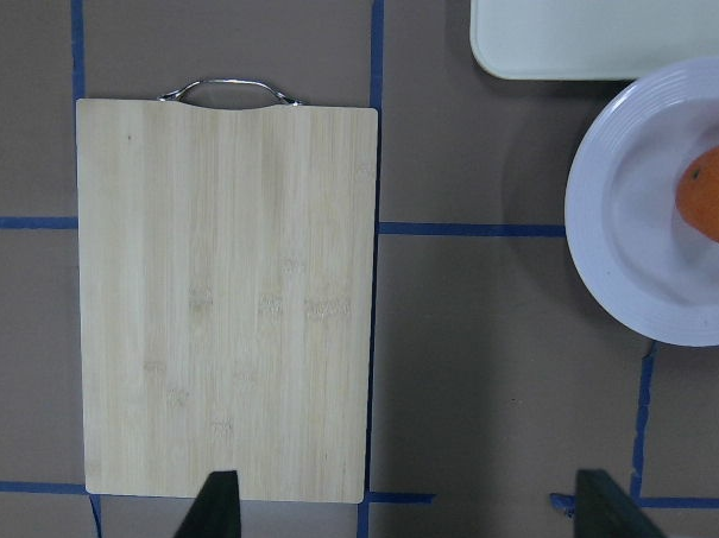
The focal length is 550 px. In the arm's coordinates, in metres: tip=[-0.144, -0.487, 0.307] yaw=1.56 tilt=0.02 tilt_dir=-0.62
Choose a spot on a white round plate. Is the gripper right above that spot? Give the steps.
White round plate: pixel (656, 273)
Where the gripper would land: (378, 312)
Gap right in the image ≈ 0.229 m
Gap up in the image ≈ 0.031 m
Image right, in the arm's axes = (cos(yaw), sin(yaw)) = (cos(1.56), sin(1.56)) = (0.011, 1.000)
Image up, in the arm's axes = (-sin(yaw), cos(yaw)) = (-1.000, 0.011)
Move = gap right × image right + gap up × image up = 0.229 × (0.011, 1.000) + 0.031 × (-1.000, 0.011) = (-0.028, 0.229) m
Target = tip + move = (-0.144, -0.487) + (-0.028, 0.229) = (-0.172, -0.258) m
Distance to move = √((-0.028)² + 0.229²) = 0.231 m
Lined up (within 0.02 m)? 0.231 ≥ 0.02, so no
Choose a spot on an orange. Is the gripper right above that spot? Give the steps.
Orange: pixel (706, 190)
Where the gripper would land: (378, 312)
Gap right in the image ≈ 0.243 m
Gap up in the image ≈ 0.098 m
Image right, in the arm's axes = (cos(yaw), sin(yaw)) = (cos(1.56), sin(1.56)) = (0.011, 1.000)
Image up, in the arm's axes = (-sin(yaw), cos(yaw)) = (-1.000, 0.011)
Move = gap right × image right + gap up × image up = 0.243 × (0.011, 1.000) + 0.098 × (-1.000, 0.011) = (-0.095, 0.244) m
Target = tip + move = (-0.144, -0.487) + (-0.095, 0.244) = (-0.239, -0.243) m
Distance to move = √((-0.095)² + 0.244²) = 0.262 m
Lined up (within 0.02 m)? 0.262 ≥ 0.02, so no
